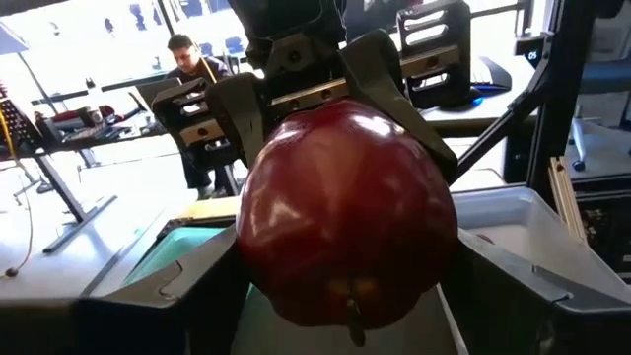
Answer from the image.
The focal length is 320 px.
will need to grip the dark red apple at column 347, row 226, how wide is it
a: 12.7 centimetres b: 6.0 centimetres
b
Tell me the distance from the camera to the dark red apple at column 347, row 226.
a: 11.9 centimetres b: 7.5 centimetres
b
